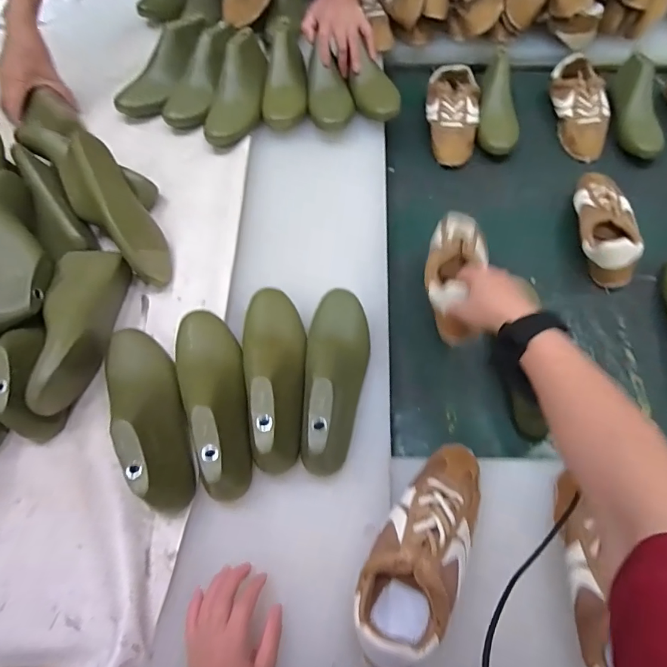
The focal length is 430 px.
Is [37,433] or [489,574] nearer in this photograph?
[489,574]

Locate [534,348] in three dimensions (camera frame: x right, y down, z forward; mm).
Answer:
(173, 14, 352)

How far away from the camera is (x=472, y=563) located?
45.1 centimetres

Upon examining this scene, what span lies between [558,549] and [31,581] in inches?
21.96

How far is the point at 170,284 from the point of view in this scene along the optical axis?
2.125 feet

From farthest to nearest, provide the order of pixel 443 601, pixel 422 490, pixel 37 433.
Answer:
pixel 37 433
pixel 422 490
pixel 443 601

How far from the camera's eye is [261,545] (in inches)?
18.80

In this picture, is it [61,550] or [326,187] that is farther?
[326,187]

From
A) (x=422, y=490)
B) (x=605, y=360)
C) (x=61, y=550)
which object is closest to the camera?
(x=422, y=490)

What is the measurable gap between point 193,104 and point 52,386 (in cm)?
57.4

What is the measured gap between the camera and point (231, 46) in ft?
2.62

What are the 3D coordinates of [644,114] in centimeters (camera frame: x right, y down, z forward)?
(58.1, -40.5, 78.3)

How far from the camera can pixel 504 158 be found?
0.80m

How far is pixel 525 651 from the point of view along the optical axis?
0.38m

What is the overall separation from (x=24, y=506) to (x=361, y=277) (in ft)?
1.69

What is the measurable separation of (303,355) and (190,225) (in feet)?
0.99

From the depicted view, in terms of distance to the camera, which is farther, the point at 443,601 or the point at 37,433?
the point at 37,433

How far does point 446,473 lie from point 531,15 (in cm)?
92.8

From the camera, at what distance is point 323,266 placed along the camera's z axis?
669 mm

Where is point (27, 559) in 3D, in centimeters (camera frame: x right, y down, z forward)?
(-33.3, 24.8, 47.2)

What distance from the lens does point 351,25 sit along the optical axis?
2.555 ft

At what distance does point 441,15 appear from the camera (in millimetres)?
877

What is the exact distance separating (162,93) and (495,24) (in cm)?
66.4
